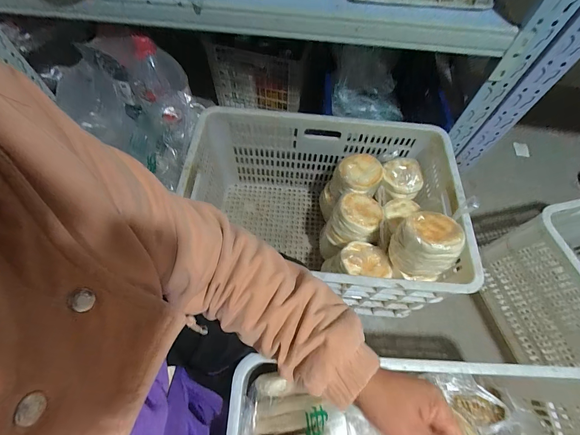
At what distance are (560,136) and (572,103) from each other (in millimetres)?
113

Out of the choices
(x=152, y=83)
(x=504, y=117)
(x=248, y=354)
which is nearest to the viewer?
(x=248, y=354)

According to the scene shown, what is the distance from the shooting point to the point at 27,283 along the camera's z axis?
130 mm

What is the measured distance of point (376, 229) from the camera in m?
0.67

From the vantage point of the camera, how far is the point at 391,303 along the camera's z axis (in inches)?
27.29

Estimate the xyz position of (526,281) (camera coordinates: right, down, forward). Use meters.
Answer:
(0.555, 0.151, 0.677)

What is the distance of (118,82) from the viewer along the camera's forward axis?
0.92m

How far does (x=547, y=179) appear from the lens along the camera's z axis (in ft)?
3.58

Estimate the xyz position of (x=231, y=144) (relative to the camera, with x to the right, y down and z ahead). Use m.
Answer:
(-0.171, -0.213, 0.842)

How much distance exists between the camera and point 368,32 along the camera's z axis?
0.62m

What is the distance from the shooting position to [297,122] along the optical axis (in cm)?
72.2

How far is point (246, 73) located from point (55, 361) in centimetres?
101.6

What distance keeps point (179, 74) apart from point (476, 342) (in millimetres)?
1196

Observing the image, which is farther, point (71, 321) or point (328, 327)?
point (328, 327)

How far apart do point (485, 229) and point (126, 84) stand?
4.097 ft

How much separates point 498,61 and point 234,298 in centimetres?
78.1

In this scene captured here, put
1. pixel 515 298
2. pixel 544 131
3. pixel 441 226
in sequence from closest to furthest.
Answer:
pixel 441 226 < pixel 515 298 < pixel 544 131

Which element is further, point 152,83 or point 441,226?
point 152,83

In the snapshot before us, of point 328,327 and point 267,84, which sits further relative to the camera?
point 267,84

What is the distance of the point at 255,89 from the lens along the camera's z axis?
1035 millimetres

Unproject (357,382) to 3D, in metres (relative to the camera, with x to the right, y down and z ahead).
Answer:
(0.063, 0.153, 0.268)

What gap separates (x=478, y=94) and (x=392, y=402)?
31.23 inches

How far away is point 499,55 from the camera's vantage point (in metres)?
0.65
